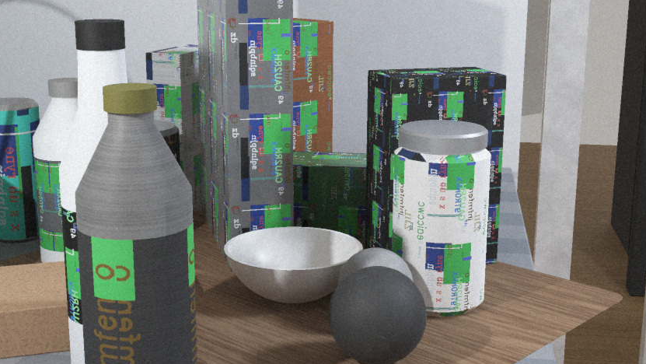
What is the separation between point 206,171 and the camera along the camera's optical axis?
93.7 cm

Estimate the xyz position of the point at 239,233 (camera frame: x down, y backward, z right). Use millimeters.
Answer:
(45, -807, -73)

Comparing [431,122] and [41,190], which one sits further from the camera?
[41,190]

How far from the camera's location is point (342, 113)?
4.105ft

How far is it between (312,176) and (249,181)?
11.5 cm

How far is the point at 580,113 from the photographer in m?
2.02

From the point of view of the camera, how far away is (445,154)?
2.242ft

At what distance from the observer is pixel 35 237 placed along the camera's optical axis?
2.932 ft

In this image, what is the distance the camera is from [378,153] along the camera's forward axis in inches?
31.99

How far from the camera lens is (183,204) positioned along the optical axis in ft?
1.73

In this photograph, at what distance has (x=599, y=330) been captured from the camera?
263.7cm

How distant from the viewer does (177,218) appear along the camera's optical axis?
1.718 feet

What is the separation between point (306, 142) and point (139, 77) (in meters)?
0.40

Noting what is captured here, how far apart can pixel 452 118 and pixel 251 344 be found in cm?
26.7

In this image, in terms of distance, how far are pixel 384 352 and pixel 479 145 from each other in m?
0.18

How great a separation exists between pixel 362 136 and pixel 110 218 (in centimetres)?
77.0

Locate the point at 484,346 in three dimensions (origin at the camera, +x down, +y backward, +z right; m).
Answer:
(0.117, -0.663, 0.115)

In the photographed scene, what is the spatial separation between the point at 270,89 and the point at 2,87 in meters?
0.67

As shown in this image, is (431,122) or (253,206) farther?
(253,206)

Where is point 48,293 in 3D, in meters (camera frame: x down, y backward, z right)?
(0.080, -0.664, -0.197)
